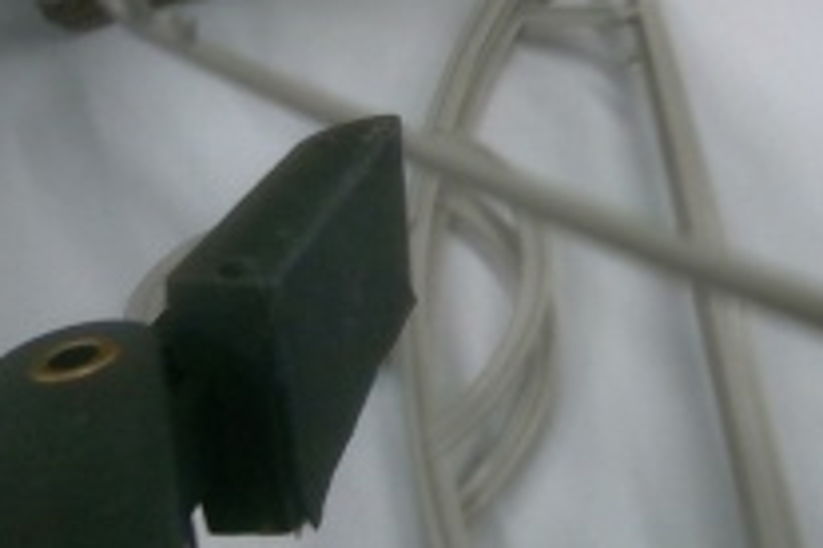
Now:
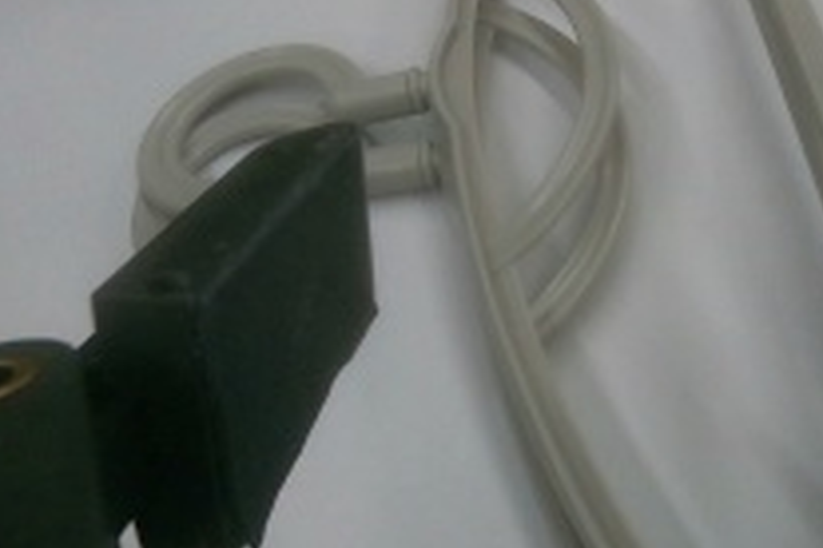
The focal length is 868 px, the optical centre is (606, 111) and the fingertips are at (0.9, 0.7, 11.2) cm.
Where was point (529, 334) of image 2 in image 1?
[454, 516]
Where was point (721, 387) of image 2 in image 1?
out of view
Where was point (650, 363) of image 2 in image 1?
[561, 544]
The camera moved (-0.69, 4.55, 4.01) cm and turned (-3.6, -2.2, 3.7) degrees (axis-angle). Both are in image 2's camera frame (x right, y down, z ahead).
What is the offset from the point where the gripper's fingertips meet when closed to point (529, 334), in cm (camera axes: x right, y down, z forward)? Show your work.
Same point in image 1: (454, 516)
Lens distortion: small
Corrected for the turn = (454, 516) rotated by (3.6, 2.2, -3.7) degrees = (516, 457)
Shift in y = 457 − 334 = 123 px
Pixels from centre = 457 − 111 = 346 px
Depth = (focal length × move down − pixels from centre × move ahead) / shift = (868 × 4.55 − 346 × 4.01) / 123 = (3949.4 − 1387.46) / 123 = 2561.94 / 123 = 20.8 cm
Right of the camera = (x − centre x) × depth / focal length = (529 − 606) × 20.8 / 868 = -1.8 cm
Down from the camera = (y − centre y) × depth / focal length = (334 − 111) × 20.8 / 868 = 5.3 cm
From the fingertips = (right, down, depth) − fingertips = (-1.8, 5.3, 20.8) − (0.9, 0.7, 11.2) = (-2.7, 4.6, 9.6) cm
Is that point where the fingertips would close? no
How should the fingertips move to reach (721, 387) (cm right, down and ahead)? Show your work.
Same point in image 1: out of view, so can't triangulate
Depth by eye ≈ 20.4 cm
Right of the camera = (x − centre x) × depth / focal length = (721 − 606) × 20.4 / 868 = 2.7 cm
Down from the camera = (y − centre y) × depth / focal length = (387 − 111) × 20.4 / 868 = 6.5 cm
From the fingertips = (right, down, depth) − fingertips = (2.7, 6.5, 20.4) − (0.9, 0.7, 11.2) = (1.8, 5.8, 9.2) cm
Is that point where the fingertips would close? no
